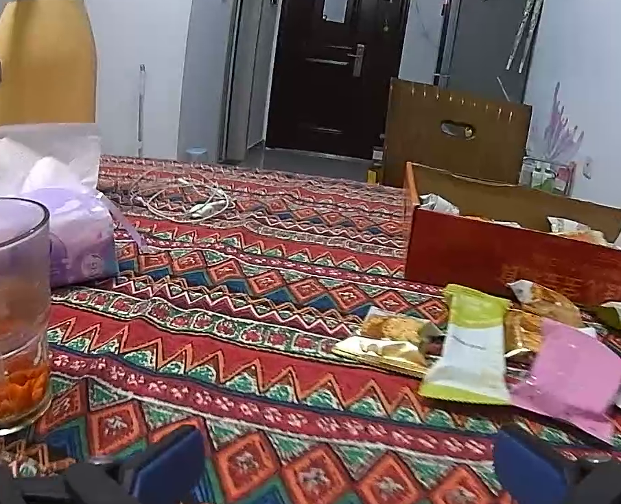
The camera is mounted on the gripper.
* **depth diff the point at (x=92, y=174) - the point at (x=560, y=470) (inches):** 12.7
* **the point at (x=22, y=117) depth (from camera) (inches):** 18.2
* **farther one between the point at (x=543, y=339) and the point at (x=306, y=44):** point at (x=306, y=44)
